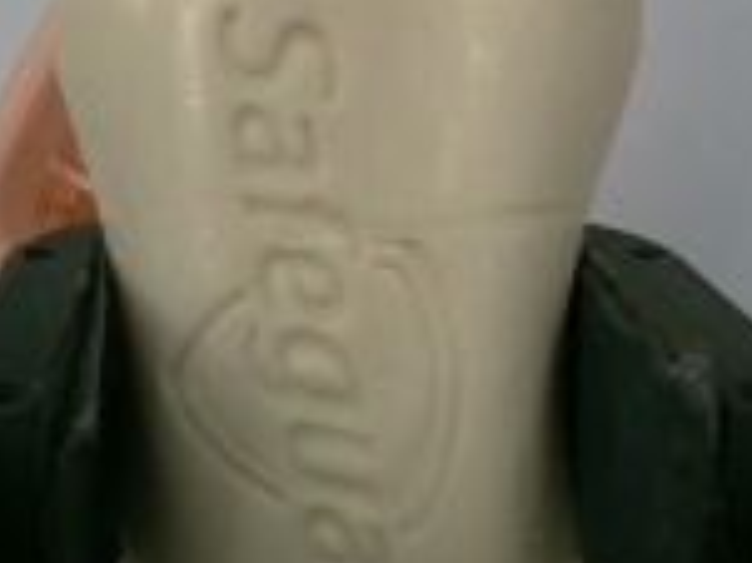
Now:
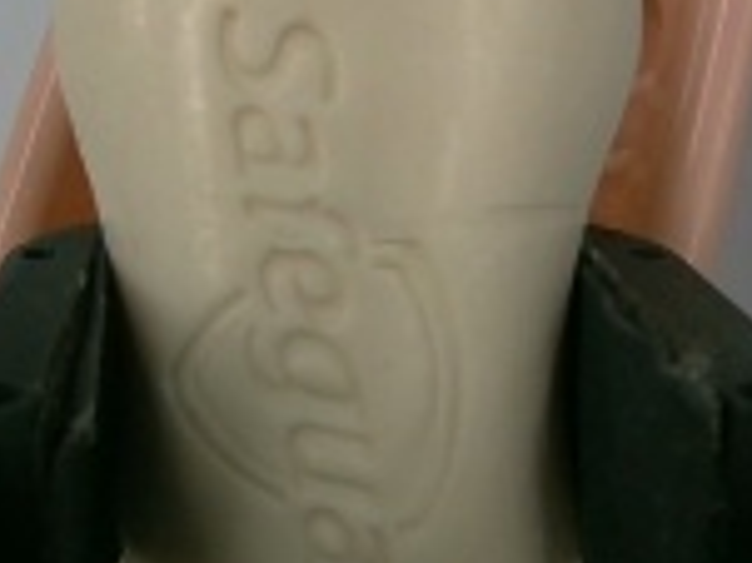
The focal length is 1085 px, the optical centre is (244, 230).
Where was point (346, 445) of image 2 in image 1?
moved
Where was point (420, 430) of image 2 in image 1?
moved
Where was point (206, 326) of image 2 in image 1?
moved
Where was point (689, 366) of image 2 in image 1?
on the gripper
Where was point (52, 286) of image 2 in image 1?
on the gripper
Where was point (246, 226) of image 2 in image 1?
moved
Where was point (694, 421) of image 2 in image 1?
on the gripper
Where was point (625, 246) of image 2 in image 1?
on the gripper
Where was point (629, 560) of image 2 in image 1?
on the gripper
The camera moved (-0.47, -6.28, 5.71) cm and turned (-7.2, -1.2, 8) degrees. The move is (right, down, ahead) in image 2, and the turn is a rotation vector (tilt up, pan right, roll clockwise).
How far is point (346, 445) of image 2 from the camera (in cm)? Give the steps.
In image 1: it moved, so can't triangulate
Estimated depth ≈ 8.1 cm
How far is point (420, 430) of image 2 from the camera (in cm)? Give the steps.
In image 1: it moved, so can't triangulate
Estimated depth ≈ 8.0 cm
